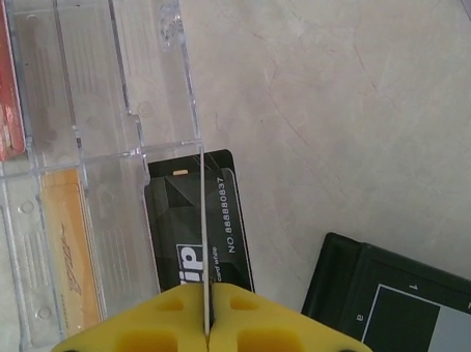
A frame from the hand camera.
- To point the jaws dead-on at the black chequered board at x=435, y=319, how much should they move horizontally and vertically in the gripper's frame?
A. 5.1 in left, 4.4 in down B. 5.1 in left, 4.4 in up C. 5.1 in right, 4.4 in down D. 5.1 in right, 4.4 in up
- C. 5.1 in right, 4.4 in down
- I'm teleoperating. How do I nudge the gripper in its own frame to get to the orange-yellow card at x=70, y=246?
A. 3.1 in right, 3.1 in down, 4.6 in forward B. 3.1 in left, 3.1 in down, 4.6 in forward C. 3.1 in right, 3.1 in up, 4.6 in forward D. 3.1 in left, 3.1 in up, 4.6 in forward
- B. 3.1 in left, 3.1 in down, 4.6 in forward
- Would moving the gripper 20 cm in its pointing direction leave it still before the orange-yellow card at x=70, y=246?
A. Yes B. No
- B. No
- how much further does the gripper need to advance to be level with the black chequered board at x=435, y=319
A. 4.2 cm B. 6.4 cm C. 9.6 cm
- C. 9.6 cm
